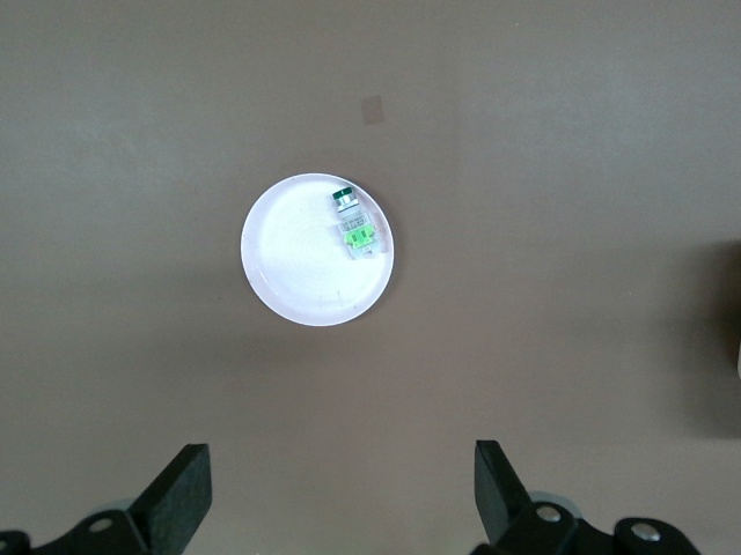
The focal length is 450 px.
lateral and vertical fingertip move to the plate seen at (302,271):
left 7.9 centimeters, up 4.1 centimeters
gripper advance to level with the plate:
39.8 centimeters
